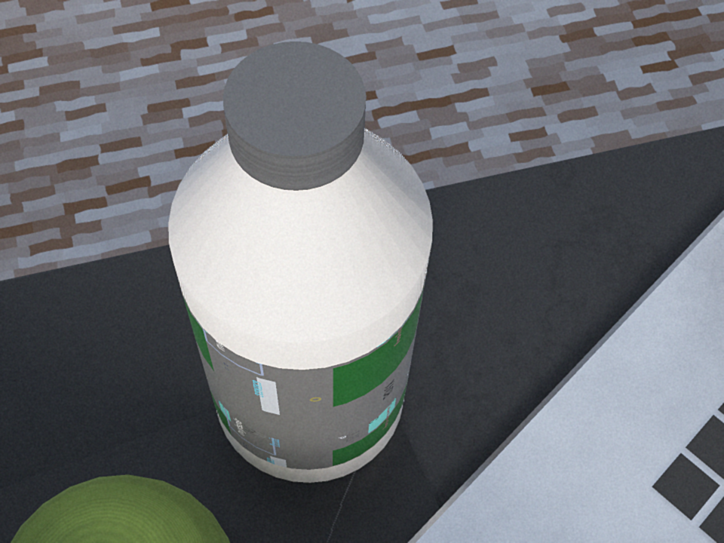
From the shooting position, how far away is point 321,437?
305 mm

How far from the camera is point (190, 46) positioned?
1.251m

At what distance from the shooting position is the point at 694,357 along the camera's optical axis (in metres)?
0.358

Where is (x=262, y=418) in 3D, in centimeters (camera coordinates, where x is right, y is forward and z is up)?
(-2.9, 29.5, -4.3)

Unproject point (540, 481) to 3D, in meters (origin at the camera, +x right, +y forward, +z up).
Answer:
(0.059, 0.335, -0.070)

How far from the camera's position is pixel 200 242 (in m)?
0.241

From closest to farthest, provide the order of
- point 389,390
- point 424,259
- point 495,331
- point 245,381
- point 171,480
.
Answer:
point 424,259
point 245,381
point 389,390
point 171,480
point 495,331

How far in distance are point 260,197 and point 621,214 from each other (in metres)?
0.216

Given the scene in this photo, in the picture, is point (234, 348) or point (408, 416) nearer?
point (234, 348)

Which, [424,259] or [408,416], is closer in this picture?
[424,259]

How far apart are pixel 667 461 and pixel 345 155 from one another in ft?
0.613

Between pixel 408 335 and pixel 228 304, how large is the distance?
0.059 m

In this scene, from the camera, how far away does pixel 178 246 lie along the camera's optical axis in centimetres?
24.9

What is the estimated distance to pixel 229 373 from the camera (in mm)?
276

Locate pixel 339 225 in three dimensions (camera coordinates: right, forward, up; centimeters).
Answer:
(-0.5, 22.9, 1.0)

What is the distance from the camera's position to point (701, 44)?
127.5 cm

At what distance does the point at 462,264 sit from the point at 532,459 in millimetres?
84

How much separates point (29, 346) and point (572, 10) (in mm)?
1069

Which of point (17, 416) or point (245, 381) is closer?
point (245, 381)

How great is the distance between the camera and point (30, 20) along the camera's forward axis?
4.146 ft

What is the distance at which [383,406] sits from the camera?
30.8 centimetres

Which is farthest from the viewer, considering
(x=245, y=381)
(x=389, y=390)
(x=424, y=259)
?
(x=389, y=390)

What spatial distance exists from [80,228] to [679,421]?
0.891 meters
